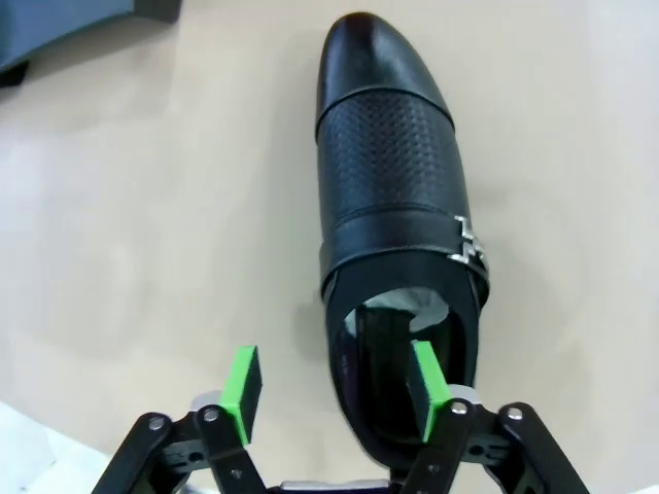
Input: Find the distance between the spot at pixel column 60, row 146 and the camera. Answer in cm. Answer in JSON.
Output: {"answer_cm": 28}
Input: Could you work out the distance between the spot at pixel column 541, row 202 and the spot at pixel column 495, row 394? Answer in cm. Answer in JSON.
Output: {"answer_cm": 14}
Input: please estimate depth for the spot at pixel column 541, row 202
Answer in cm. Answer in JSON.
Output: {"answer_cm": 22}
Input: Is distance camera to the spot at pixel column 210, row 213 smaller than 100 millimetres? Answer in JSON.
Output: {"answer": false}
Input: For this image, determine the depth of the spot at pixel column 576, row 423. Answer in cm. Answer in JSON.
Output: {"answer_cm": 23}
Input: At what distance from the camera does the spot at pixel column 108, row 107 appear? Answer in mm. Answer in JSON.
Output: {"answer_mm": 266}
